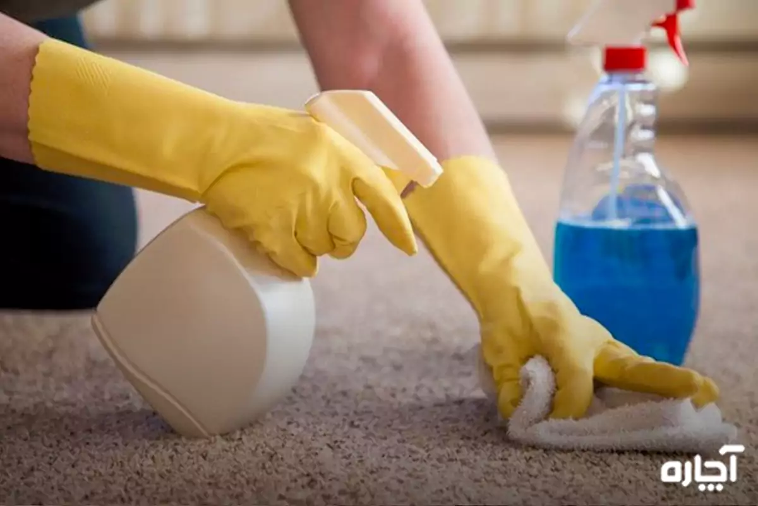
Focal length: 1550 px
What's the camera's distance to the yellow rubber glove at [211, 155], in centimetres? ~101.8 cm
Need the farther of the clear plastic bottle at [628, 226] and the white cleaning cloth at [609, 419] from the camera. the clear plastic bottle
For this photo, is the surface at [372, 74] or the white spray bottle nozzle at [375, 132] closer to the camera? the white spray bottle nozzle at [375, 132]
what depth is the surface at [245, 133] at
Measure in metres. ~1.019 m
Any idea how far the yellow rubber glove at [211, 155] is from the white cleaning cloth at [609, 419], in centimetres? ~31.7 cm
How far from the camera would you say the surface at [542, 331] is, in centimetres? ~106.5 cm
